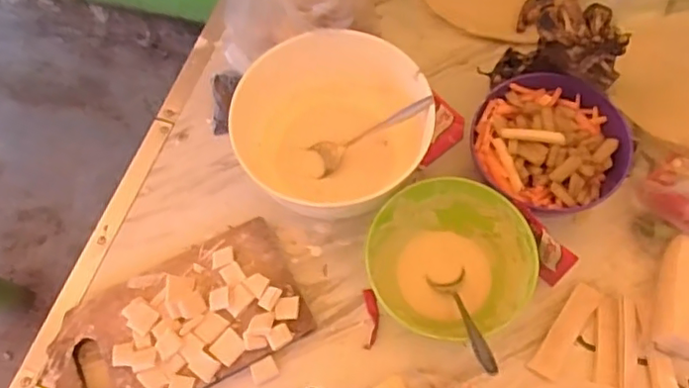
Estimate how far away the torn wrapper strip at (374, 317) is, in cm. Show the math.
Opposite edges: (368, 288), (369, 349)
Real span ≈ 6.0 cm
Span in pixels = √((369 − 368)² + (349 − 288)²) = 61 px
Focal length ≈ 610 px
Depth = focal length × real span ÷ span in pixels = 610 × 6.0 ÷ 61 = 60.0 cm
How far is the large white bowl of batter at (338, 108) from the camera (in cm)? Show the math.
Opposite edges: (228, 122), (434, 122)
Real span ≈ 21.5 cm
Span in pixels = 434 − 228 = 206 px
Depth = focal length × real span ÷ span in pixels = 610 × 21.5 ÷ 206 = 63.7 cm
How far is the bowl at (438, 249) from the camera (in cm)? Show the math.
Opposite edges: (365, 258), (538, 258)
Real span ≈ 16.8 cm
Span in pixels = 538 − 365 = 173 px
Depth = focal length × real span ÷ span in pixels = 610 × 16.8 ÷ 173 = 59.2 cm
